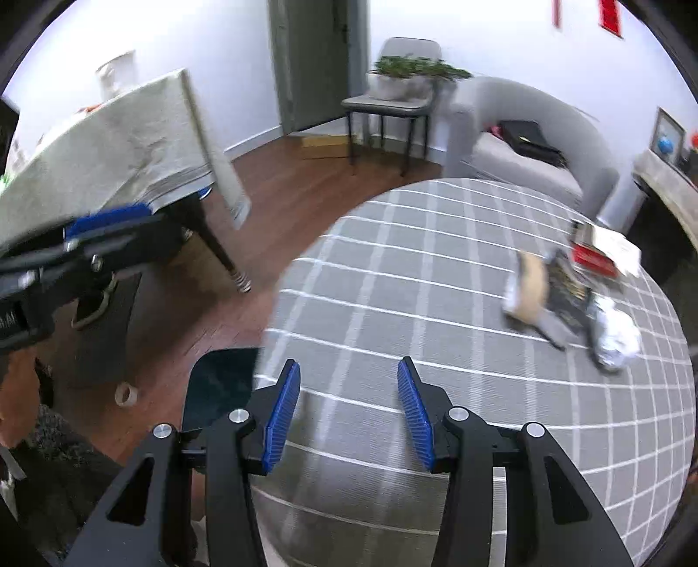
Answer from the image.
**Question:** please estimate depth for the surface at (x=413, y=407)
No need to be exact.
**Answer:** about 9 cm

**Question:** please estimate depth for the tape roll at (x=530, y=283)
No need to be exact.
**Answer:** about 14 cm

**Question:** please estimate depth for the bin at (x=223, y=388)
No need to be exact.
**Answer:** about 44 cm

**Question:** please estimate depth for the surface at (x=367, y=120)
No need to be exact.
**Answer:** about 153 cm

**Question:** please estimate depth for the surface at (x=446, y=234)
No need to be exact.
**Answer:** about 23 cm

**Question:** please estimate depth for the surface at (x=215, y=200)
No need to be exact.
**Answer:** about 132 cm

